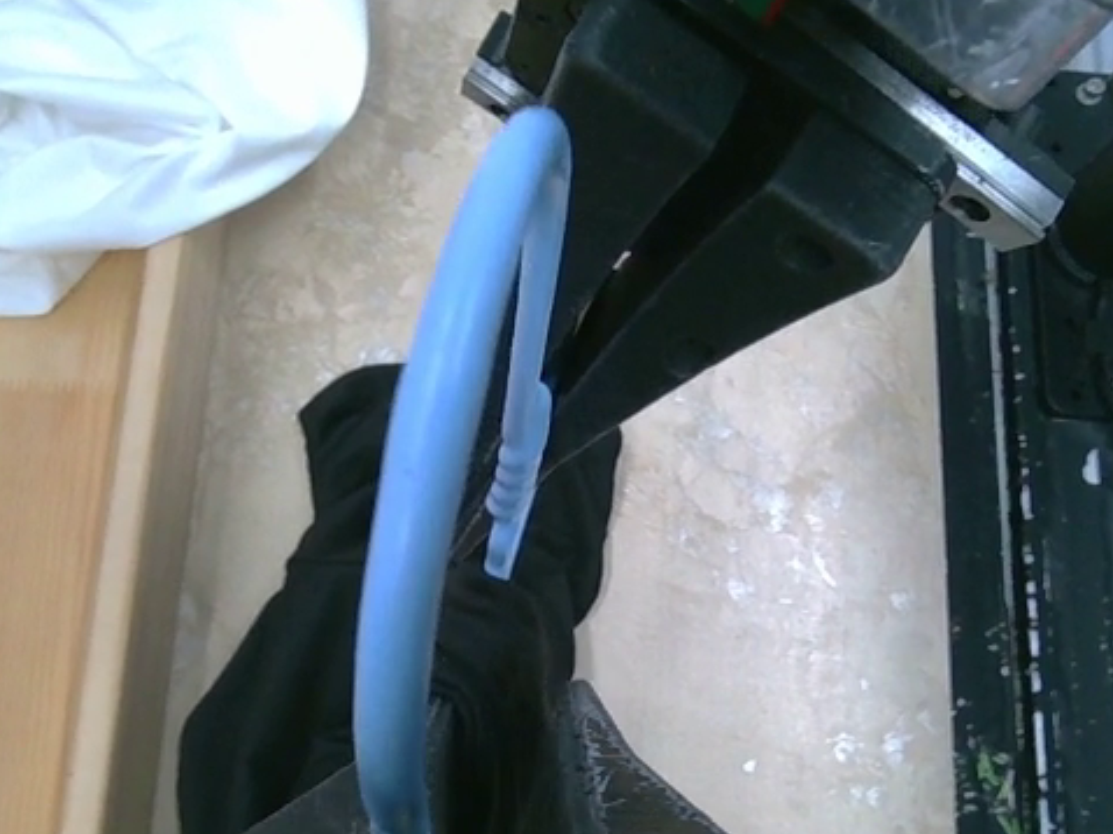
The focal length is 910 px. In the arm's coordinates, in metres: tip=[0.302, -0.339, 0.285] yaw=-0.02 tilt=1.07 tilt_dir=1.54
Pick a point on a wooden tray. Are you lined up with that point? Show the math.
Wooden tray: at (1, 467)
Going straight down, the gripper lands at: (516, 749)
Gap right in the image ≈ -0.239 m
Gap up in the image ≈ 0.123 m
Image right, in the arm's axes = (cos(yaw), sin(yaw)) = (cos(-0.02), sin(-0.02)) = (1.000, -0.020)
Image up, in the arm's axes = (-sin(yaw), cos(yaw)) = (0.020, 1.000)
Move = gap right × image right + gap up × image up = -0.239 × (1.000, -0.020) + 0.123 × (0.020, 1.000) = (-0.237, 0.128) m
Goal = tip + move = (0.302, -0.339) + (-0.237, 0.128) = (0.065, -0.211) m
Length of the move = √((-0.237)² + 0.128²) = 0.269 m
Lined up (within 0.02 m)? 0.269 ≥ 0.02, so no
